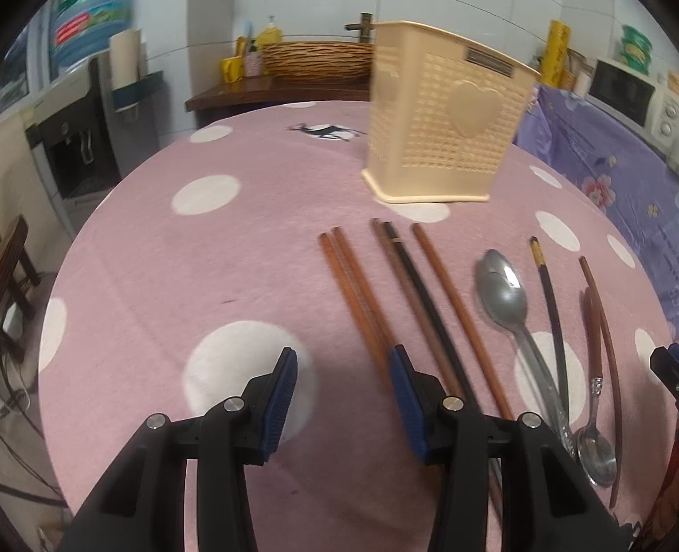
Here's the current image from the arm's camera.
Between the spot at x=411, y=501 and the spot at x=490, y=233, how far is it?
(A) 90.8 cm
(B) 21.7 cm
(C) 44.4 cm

B

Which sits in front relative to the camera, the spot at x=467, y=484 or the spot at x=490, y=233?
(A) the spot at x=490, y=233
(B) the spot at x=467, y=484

B

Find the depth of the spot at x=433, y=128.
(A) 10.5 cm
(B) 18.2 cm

B

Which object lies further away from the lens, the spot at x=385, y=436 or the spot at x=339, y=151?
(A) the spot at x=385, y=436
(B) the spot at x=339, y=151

B

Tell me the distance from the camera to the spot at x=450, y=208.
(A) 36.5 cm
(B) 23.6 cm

B

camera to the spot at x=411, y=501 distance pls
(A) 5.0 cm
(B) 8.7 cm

B

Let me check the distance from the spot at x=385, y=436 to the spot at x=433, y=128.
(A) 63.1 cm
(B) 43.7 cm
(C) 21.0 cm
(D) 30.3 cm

C

